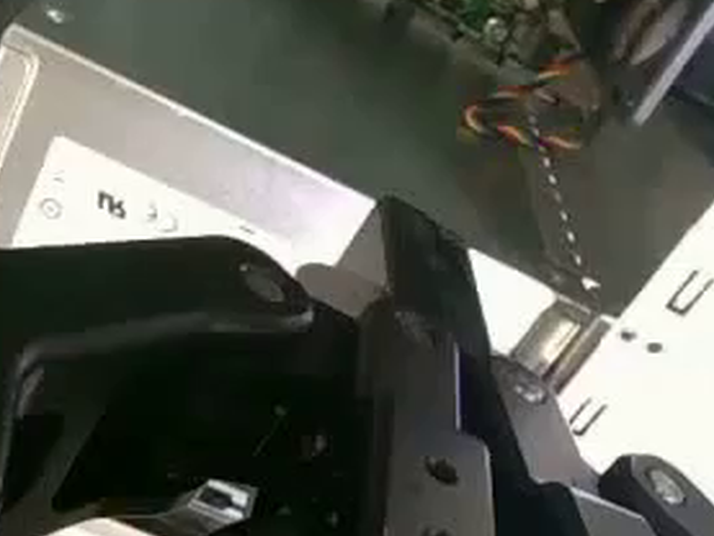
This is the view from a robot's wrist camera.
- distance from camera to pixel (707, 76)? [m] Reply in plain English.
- The z-distance from the camera to pixel (707, 76) is 0.208m.
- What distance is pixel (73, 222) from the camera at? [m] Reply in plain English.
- The camera sees pixel (73, 222) at a depth of 0.224m.
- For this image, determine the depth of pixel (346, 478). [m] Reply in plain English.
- The image puts pixel (346, 478) at a depth of 0.093m.
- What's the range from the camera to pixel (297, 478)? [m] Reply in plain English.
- The image puts pixel (297, 478) at a depth of 0.109m.
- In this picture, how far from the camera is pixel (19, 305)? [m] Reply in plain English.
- Relative to the camera, pixel (19, 305) sits at a depth of 0.090m.
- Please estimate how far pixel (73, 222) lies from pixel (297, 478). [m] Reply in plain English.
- In the real scene, pixel (73, 222) and pixel (297, 478) are separated by 0.132m, point to point.
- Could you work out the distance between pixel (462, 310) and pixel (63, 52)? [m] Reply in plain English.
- The distance separating pixel (462, 310) and pixel (63, 52) is roughly 0.113m.
